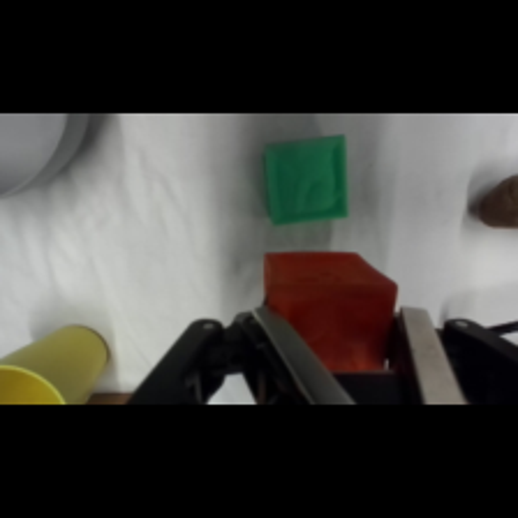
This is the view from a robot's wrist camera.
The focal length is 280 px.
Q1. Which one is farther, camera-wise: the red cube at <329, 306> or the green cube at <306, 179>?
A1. The green cube

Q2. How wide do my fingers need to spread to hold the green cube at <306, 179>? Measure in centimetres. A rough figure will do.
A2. ~5 cm

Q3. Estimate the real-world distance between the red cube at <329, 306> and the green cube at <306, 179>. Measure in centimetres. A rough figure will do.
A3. ~11 cm

